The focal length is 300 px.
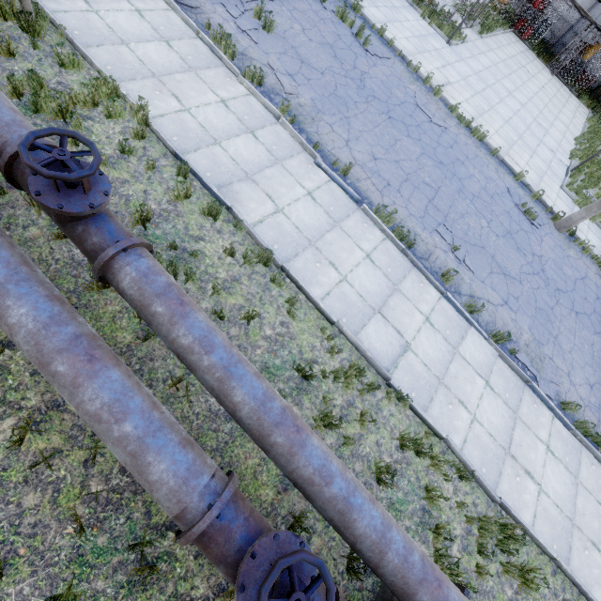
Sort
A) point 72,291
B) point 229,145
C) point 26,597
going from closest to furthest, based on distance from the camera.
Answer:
point 26,597 < point 72,291 < point 229,145

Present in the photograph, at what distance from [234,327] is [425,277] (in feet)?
16.5

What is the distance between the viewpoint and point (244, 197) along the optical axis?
20.1 feet

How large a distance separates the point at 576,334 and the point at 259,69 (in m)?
12.2

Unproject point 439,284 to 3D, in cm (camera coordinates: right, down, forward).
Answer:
(355, -42, 765)

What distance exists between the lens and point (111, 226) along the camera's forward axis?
3531 mm

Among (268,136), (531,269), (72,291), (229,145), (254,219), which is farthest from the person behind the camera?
(531,269)

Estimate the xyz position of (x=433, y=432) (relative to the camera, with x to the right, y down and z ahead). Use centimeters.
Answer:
(254, 252, 574)

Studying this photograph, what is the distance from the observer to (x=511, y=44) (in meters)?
22.4

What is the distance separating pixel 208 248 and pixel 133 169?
1969 mm

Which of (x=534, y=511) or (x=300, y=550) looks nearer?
(x=300, y=550)

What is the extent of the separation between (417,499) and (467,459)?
4.38 ft

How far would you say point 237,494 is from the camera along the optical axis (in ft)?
10.1

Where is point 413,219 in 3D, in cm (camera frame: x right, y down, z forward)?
(313, -225, 832)

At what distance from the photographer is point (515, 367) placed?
737 cm

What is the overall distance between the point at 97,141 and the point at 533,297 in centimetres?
1180

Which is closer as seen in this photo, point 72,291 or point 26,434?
point 26,434

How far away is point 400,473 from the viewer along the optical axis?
16.9ft

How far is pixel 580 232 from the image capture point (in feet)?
42.6

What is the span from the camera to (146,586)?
3.38 meters

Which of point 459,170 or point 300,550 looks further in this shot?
point 459,170

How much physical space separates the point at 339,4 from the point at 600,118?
25.5m

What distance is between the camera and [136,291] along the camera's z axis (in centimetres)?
341
